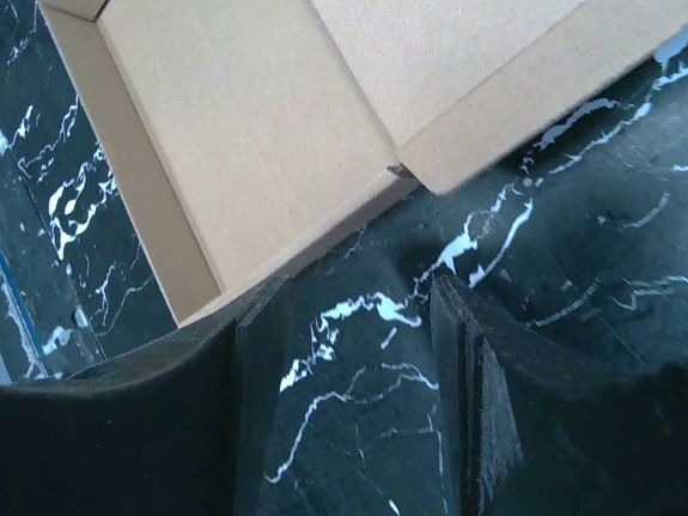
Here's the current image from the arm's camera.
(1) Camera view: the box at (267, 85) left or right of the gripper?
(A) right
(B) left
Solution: B
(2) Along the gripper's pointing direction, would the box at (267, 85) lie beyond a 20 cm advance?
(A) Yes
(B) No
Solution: B
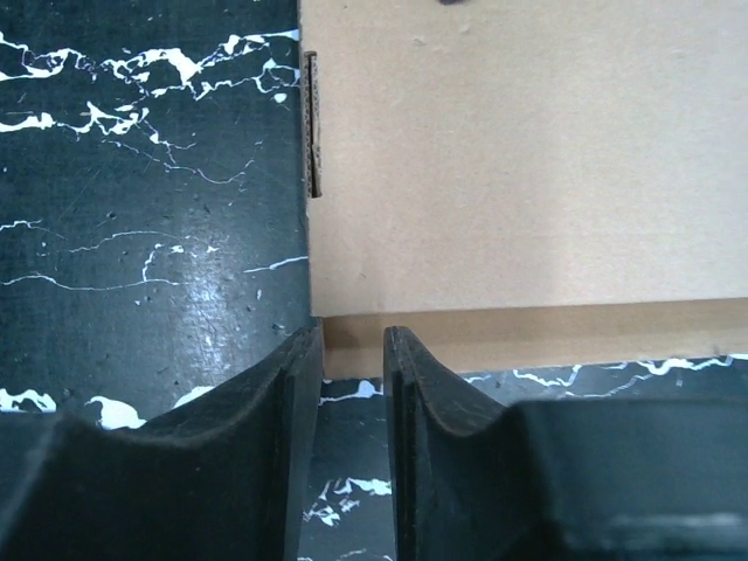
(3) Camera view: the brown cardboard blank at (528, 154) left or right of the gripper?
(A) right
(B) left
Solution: A
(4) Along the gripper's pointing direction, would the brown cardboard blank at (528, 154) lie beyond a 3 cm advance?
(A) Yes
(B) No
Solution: A
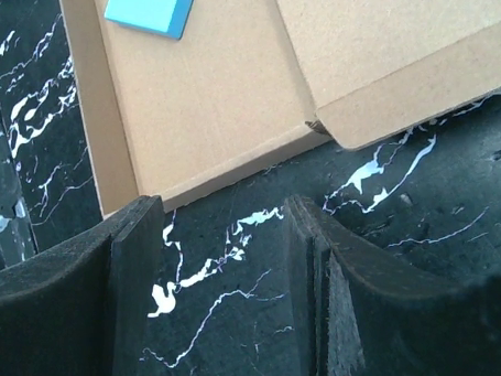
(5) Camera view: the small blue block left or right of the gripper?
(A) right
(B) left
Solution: B
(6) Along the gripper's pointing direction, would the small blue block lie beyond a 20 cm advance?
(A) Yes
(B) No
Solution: B
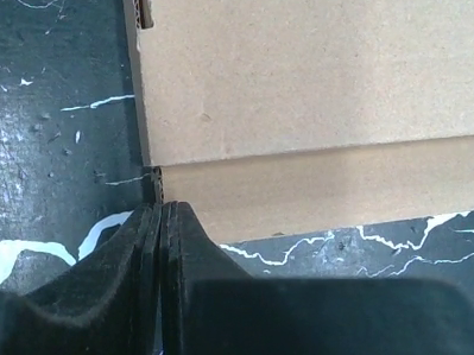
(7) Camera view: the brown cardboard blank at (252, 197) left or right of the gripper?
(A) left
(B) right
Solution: B
